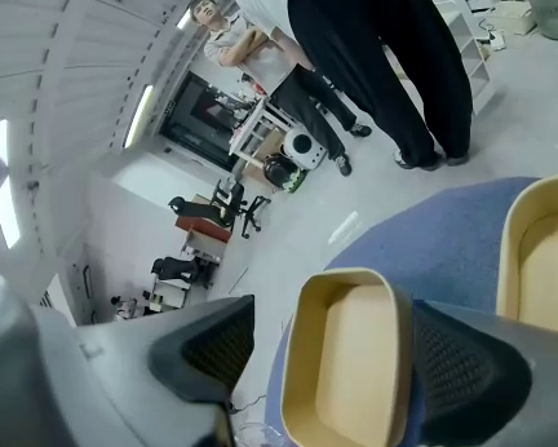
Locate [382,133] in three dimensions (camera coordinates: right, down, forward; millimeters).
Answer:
(711, -640, 1167)

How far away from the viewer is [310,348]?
0.207 m

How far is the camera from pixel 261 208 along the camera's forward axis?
274.1cm

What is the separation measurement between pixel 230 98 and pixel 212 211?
1.602 m

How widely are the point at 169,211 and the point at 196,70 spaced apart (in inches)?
125.53

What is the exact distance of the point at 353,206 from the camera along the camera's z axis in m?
1.184

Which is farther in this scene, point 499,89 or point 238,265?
point 238,265

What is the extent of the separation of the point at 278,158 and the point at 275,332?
5.063ft

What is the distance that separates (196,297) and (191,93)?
453.9 cm

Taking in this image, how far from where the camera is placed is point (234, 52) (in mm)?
946

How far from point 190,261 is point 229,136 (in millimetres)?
2253

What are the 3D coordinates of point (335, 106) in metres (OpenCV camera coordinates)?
(0.375, -0.856, 1.248)

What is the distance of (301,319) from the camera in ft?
0.701

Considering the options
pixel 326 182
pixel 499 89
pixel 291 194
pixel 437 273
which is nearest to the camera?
pixel 437 273

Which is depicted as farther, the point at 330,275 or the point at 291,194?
the point at 291,194

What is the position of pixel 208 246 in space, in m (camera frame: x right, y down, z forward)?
(-1.236, 0.398, 3.520)

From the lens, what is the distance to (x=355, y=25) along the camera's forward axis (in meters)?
0.303

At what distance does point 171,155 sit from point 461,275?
17.229 ft

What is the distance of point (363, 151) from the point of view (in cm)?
128.3

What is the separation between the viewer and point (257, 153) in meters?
2.016

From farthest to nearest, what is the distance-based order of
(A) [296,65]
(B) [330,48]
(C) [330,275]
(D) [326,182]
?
1. (D) [326,182]
2. (A) [296,65]
3. (B) [330,48]
4. (C) [330,275]

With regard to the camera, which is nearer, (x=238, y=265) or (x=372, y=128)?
(x=372, y=128)

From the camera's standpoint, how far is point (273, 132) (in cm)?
185.4
